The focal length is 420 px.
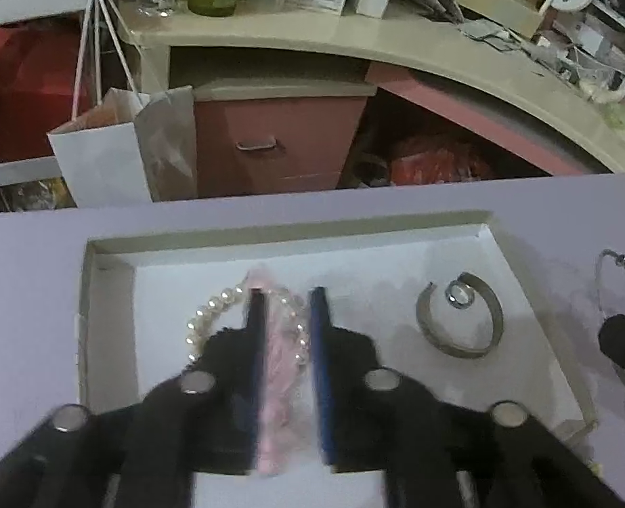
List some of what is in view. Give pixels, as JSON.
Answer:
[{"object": "blurred pink bead bracelet", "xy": [279, 408]}, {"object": "pearl bracelet", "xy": [208, 313]}]

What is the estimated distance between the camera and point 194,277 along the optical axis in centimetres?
24.6

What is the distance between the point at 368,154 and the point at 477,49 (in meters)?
0.390

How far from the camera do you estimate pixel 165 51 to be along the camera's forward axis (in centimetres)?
44.4

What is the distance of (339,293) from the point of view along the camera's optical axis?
0.265 metres

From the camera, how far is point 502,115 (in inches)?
24.64

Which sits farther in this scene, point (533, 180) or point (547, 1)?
point (547, 1)

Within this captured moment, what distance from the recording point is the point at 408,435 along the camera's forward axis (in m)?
0.065

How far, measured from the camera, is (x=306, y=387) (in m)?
0.223

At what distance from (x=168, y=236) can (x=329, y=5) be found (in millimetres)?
510

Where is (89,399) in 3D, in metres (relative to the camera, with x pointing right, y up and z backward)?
(-0.105, -0.073, -0.172)

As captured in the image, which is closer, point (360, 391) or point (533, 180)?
point (360, 391)

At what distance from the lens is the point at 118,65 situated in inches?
17.63

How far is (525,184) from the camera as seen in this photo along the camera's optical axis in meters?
0.396

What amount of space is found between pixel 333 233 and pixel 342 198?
0.055 meters

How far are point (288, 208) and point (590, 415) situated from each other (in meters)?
0.276

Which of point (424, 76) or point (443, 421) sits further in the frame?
point (424, 76)

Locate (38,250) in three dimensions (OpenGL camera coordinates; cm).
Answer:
(-17.6, -0.3, -22.8)
